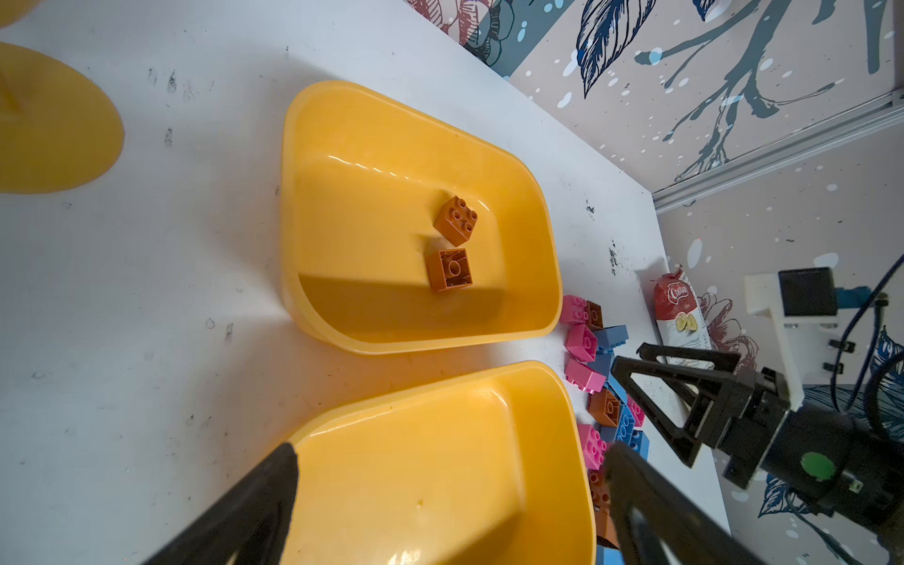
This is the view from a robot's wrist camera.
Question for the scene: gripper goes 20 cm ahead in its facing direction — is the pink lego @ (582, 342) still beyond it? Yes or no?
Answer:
Yes
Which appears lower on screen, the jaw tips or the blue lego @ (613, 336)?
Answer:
The jaw tips
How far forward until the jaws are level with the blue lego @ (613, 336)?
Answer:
28.2 cm
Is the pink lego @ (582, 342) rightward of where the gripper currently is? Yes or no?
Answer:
Yes
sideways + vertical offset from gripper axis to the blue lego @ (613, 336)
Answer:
Right by 21.9 cm, down by 17.0 cm
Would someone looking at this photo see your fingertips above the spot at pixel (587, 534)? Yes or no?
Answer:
Yes
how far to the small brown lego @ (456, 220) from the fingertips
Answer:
22.2 cm
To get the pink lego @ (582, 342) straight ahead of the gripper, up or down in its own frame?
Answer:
Down
